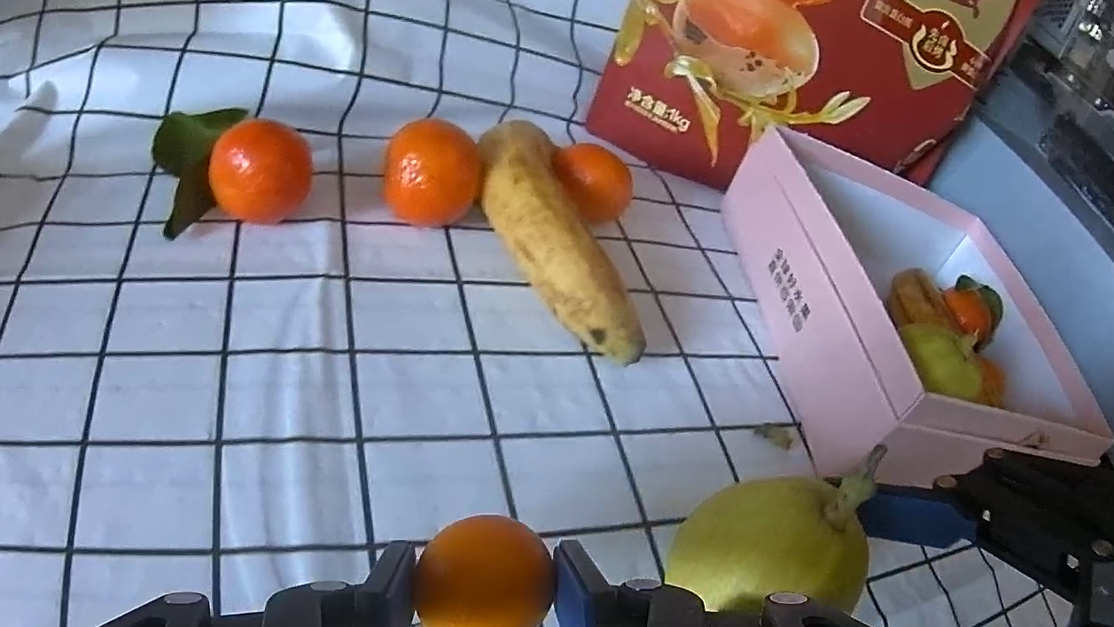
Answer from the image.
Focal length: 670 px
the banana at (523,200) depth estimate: 26.6 cm
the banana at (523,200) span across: 3.2 cm
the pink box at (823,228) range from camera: 26.9 cm
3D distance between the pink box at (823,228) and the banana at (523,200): 14.0 cm
